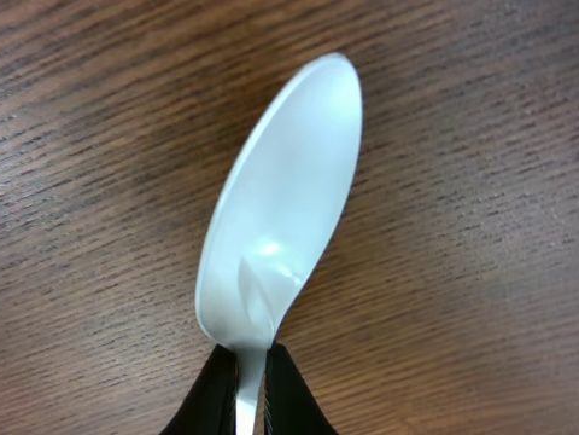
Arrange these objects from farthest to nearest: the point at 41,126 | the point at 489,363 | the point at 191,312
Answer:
the point at 489,363 > the point at 191,312 > the point at 41,126

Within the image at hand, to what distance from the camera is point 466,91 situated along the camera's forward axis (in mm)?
85

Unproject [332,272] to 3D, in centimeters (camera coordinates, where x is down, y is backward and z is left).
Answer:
(1.4, -9.8, -1.0)

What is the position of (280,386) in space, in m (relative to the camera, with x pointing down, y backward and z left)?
(0.030, -0.069, 0.002)

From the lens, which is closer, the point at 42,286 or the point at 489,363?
the point at 42,286

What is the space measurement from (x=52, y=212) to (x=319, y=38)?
0.067m

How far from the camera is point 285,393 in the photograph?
0.220ft

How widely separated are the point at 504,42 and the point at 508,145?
2.2 cm

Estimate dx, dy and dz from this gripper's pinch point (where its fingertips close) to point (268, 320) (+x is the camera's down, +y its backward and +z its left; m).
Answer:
(-0.009, -0.001, -0.005)

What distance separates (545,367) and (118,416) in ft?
0.415

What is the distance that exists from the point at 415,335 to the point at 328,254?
0.122 ft

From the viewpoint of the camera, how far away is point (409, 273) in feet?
0.335

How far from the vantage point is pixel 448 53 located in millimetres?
81

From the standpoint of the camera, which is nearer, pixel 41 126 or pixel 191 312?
pixel 41 126

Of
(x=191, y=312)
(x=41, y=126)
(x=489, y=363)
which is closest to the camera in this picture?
(x=41, y=126)

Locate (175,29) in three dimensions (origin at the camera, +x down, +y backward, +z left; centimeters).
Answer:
(-3.5, -7.1, 2.1)

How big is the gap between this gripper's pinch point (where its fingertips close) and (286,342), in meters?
0.014

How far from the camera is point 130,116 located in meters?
0.076

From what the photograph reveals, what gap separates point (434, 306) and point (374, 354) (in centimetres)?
2.1

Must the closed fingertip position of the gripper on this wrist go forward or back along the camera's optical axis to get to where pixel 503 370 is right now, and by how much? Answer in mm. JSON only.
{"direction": "forward", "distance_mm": 27}

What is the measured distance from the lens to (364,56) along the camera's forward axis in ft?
0.258

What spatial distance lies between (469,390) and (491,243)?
0.166ft

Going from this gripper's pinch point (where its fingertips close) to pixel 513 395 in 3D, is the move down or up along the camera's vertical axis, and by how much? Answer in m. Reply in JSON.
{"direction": "down", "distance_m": 0.020}

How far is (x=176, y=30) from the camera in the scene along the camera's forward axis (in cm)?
7.1

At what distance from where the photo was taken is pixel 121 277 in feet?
0.295

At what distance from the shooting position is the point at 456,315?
110 mm

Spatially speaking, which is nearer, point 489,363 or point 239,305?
point 239,305
